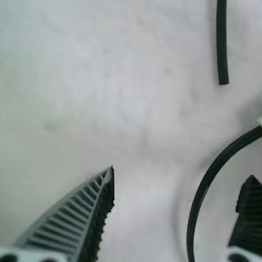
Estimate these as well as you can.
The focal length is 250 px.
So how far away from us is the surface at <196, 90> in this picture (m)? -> 0.128 m
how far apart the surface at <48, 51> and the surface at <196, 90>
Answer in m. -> 0.082 m
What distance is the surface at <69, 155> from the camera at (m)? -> 0.141 m
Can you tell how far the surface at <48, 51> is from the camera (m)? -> 0.134 m
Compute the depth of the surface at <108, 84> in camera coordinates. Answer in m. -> 0.133 m
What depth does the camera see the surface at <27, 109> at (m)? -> 0.140 m
